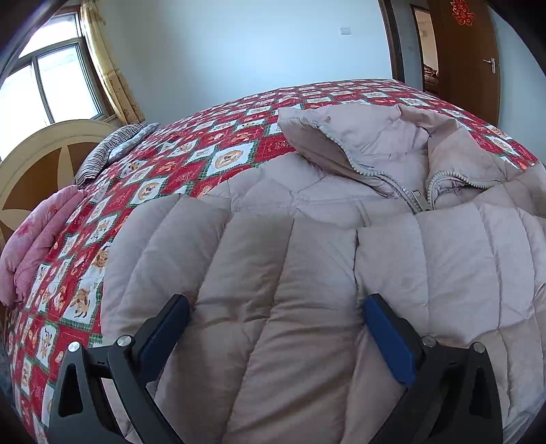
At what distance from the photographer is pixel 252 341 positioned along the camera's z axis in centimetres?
9.5

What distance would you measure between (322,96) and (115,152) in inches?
42.79

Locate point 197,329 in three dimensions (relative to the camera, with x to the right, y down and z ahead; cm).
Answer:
(-4.2, 5.0, 9.9)

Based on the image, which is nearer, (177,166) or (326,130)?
(326,130)

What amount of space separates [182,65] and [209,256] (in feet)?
7.588

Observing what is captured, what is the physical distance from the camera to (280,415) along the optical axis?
0.067 metres

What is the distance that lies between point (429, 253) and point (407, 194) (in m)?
0.078

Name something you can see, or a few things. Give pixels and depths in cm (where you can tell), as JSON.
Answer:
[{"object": "red patchwork bedspread", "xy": [191, 161], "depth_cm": 40.2}, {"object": "pink blanket", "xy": [38, 236]}, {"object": "coat", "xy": [307, 246], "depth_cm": 13.0}, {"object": "headboard", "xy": [38, 164]}]

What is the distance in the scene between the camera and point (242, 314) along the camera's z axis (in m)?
0.105

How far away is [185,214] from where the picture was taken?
5.84 inches

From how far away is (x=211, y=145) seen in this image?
45.2cm

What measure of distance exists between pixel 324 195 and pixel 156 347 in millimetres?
164

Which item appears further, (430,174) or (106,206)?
(106,206)

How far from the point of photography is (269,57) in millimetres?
1442

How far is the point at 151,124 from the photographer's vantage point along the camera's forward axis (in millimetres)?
1156

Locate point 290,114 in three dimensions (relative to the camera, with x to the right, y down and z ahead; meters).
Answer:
(0.015, -0.121, 0.185)

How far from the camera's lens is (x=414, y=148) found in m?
0.214

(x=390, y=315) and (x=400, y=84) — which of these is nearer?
(x=390, y=315)
